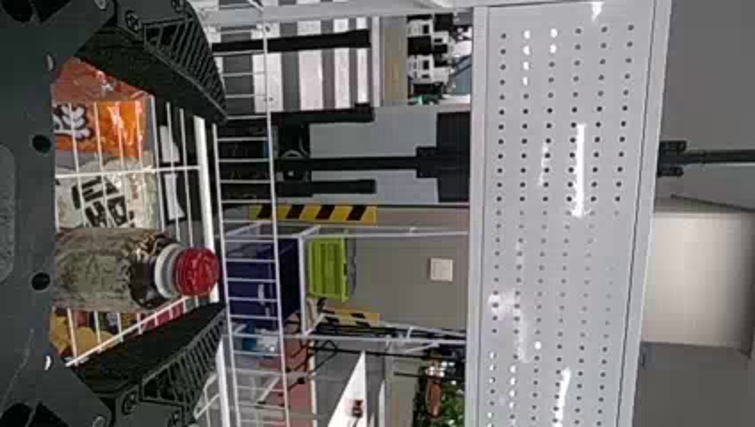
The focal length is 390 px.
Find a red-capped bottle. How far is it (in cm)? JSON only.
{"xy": [129, 271], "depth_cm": 28.0}
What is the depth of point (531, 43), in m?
0.404
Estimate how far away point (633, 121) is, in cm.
40.1
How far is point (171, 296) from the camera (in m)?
0.295
